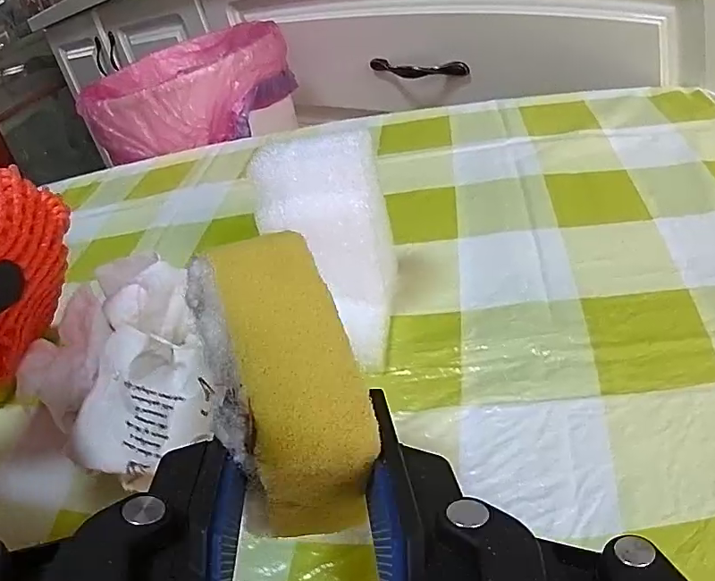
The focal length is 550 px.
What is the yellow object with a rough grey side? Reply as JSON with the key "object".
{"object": "sponge"}
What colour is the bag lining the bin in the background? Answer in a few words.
Pink
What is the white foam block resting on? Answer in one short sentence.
The white foam block is on a checked tablecloth.
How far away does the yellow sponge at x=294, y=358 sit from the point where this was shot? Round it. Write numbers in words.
ten centimetres
